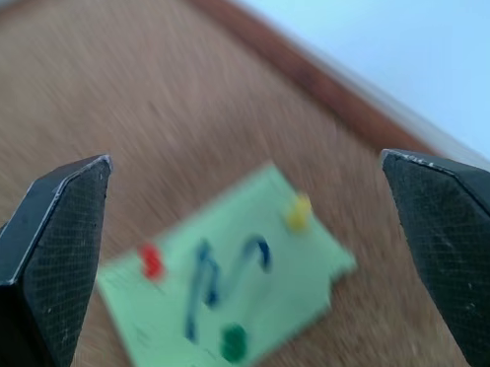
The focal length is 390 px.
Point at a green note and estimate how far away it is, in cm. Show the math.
Location: (273, 303)
Edge pixels: (126, 348), (323, 227)
Span in pixels = sqrt((323 - 126)^2 + (348 - 227)^2) = 231 px
Actual span ≈ 7.6 cm
Depth = focal length * actual span / span in pixels = 390 * 7.6 / 231 = 12.8 cm
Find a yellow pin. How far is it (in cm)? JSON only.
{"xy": [297, 219], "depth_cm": 13.7}
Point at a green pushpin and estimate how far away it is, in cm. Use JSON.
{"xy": [234, 334], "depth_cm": 11.9}
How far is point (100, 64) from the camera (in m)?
0.186
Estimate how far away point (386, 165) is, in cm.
10.0
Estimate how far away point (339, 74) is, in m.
0.176
